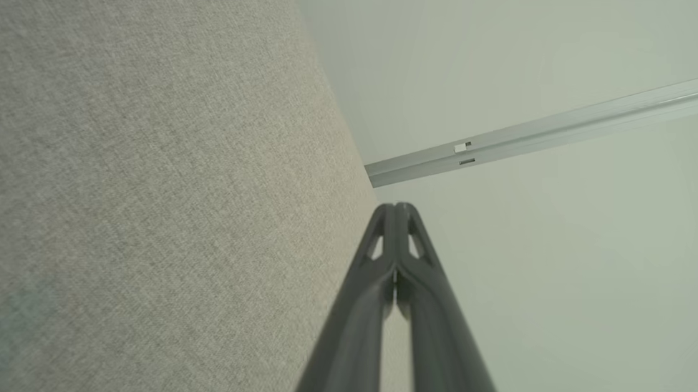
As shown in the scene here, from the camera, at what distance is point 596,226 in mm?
719

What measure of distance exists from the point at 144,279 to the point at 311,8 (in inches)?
25.79

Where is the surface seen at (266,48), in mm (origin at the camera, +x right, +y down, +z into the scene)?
(-66, -121, 289)

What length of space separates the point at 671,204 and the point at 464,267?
18.40 inches

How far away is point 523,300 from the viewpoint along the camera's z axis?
2.849 feet

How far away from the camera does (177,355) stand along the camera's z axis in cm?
16.9

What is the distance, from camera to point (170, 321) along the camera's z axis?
0.170m

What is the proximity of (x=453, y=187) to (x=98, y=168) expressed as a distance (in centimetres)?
72.0

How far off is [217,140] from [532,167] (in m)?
0.680

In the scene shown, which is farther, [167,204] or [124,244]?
[167,204]

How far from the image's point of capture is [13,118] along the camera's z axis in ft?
0.432

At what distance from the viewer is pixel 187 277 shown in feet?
0.596

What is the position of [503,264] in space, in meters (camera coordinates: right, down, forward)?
(0.389, 0.172, 0.839)

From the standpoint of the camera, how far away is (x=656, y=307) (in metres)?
0.758

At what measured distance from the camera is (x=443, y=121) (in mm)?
715

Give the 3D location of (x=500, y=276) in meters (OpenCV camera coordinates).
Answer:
(0.388, 0.206, 0.857)

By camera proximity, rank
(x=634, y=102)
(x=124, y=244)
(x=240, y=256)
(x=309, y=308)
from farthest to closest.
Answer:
(x=634, y=102) → (x=309, y=308) → (x=240, y=256) → (x=124, y=244)

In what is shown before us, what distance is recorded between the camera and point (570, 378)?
944mm

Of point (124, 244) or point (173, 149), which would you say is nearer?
point (124, 244)

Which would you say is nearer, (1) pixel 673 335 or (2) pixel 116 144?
(2) pixel 116 144

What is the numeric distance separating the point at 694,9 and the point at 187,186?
0.790 m

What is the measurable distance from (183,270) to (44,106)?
8.9 cm

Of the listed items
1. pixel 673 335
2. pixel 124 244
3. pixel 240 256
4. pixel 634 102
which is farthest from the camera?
pixel 673 335
